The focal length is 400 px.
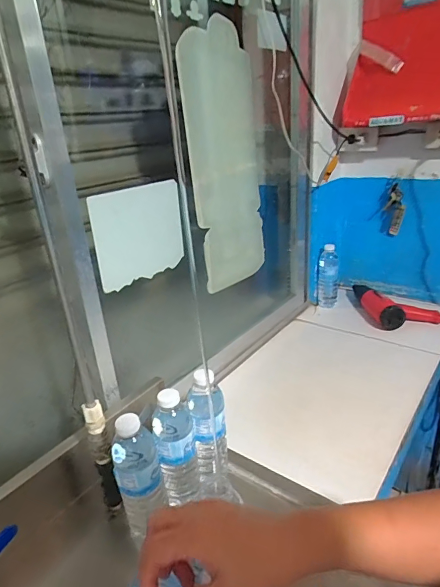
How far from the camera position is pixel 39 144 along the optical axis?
0.55m

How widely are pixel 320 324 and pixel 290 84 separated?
657 mm

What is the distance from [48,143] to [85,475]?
52.1 centimetres

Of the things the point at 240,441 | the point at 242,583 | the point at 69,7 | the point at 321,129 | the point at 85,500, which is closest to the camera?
the point at 242,583

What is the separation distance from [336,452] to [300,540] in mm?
496

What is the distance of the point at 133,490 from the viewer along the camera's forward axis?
1.739ft

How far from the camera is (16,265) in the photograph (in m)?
0.84

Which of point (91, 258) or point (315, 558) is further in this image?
point (91, 258)

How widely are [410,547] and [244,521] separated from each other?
137 mm

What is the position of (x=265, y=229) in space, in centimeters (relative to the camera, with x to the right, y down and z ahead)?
(16.2, -22.7, 141.4)

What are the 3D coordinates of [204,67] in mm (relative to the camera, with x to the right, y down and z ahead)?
(-30, -436, 769)

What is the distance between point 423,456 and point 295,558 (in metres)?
1.42

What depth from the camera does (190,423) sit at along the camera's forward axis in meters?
0.60

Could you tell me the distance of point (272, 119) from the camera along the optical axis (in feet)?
3.83

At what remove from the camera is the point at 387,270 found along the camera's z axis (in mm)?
1326

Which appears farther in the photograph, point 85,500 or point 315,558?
point 85,500

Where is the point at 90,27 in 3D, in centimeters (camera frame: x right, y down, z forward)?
(-27.9, -57.3, 85.7)

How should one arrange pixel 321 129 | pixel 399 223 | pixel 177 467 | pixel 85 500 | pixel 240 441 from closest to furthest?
pixel 177 467
pixel 85 500
pixel 240 441
pixel 321 129
pixel 399 223

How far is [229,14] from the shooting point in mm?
792

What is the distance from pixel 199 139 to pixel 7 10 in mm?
373

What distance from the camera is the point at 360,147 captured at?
3.816 ft

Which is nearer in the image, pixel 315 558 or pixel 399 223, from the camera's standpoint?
pixel 315 558

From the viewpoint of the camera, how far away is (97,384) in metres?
0.70
